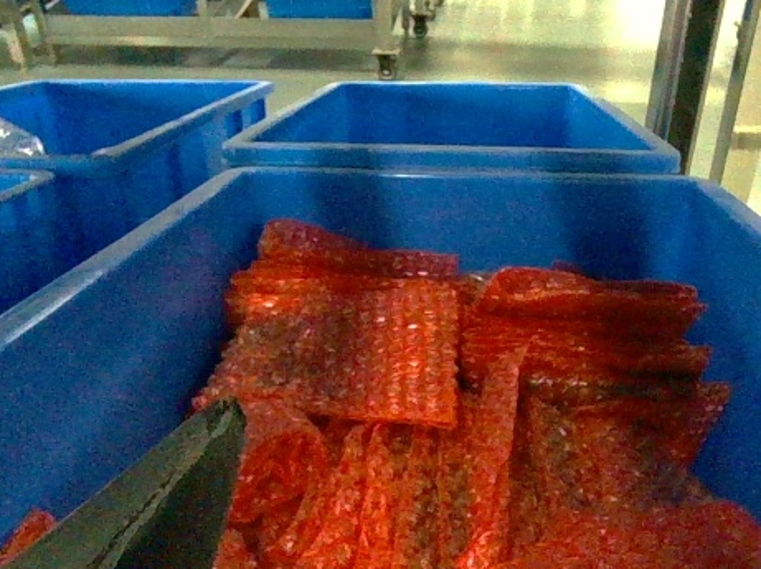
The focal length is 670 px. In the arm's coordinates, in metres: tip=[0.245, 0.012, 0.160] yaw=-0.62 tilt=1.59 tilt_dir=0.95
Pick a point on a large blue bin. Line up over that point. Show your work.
Large blue bin: pixel (55, 398)
Where the gripper would land: below the image
Gap right in the image ≈ -0.167 m
Gap up in the image ≈ 0.125 m
Image right, in the arm's axes = (cos(yaw), sin(yaw)) = (cos(-0.62), sin(-0.62)) = (0.814, -0.581)
Image up, in the arm's axes = (-sin(yaw), cos(yaw)) = (0.581, 0.814)
Move = gap right × image right + gap up × image up = -0.167 × (0.814, -0.581) + 0.125 × (0.581, 0.814) = (-0.063, 0.199) m
Goal = tip + move = (0.245, 0.012) + (-0.063, 0.199) = (0.182, 0.211) m
Distance to move = √((-0.063)² + 0.199²) = 0.209 m
Lined up before moving (within 0.02 m)? 0.209 ≥ 0.02, so no
